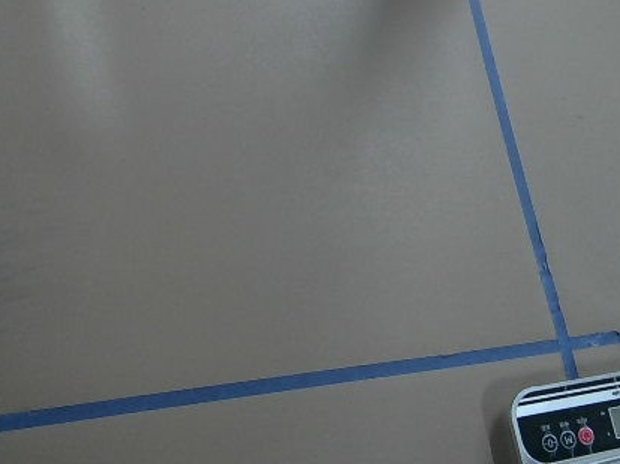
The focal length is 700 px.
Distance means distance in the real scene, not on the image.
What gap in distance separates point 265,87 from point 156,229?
139 millimetres

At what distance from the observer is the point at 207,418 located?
1.428 feet

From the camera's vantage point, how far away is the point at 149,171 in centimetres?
47.9

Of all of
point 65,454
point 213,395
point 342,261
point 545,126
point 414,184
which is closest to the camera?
point 65,454

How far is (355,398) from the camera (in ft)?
1.520

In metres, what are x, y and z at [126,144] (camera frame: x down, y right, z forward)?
(-0.060, -0.126, 0.481)

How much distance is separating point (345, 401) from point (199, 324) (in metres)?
0.110

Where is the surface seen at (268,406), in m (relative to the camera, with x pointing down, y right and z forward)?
(0.113, -0.027, 0.447)

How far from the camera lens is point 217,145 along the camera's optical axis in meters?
0.498

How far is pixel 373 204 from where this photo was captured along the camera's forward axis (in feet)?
1.689

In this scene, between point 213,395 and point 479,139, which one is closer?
point 213,395

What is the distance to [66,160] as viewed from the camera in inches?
18.36

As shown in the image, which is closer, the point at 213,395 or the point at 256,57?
the point at 213,395

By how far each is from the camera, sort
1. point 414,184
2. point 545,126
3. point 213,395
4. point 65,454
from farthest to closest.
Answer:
point 545,126, point 414,184, point 213,395, point 65,454

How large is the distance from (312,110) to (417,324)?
0.581 feet

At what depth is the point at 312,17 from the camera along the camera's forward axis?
554mm

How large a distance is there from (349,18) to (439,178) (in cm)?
14.8

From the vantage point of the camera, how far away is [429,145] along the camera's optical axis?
1.784 feet

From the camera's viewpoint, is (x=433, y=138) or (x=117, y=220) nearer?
(x=117, y=220)

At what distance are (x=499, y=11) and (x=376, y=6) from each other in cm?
11.3

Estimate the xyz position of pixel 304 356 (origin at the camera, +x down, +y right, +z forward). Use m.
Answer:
(0.084, -0.004, 0.464)

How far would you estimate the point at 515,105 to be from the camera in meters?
0.578

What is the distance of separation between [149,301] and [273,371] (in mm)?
93
